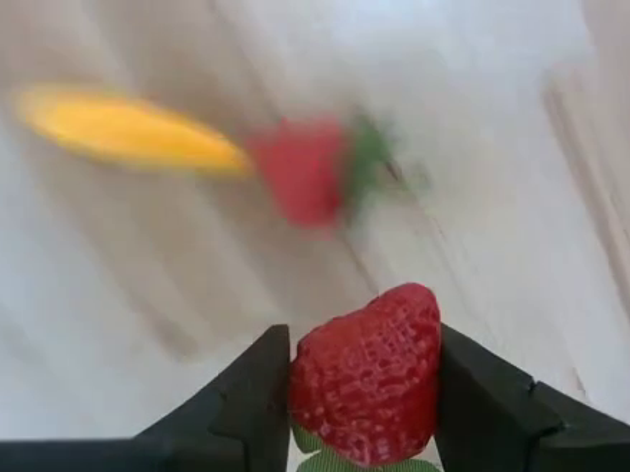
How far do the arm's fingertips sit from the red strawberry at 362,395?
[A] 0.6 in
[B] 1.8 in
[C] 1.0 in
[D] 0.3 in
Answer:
[C]
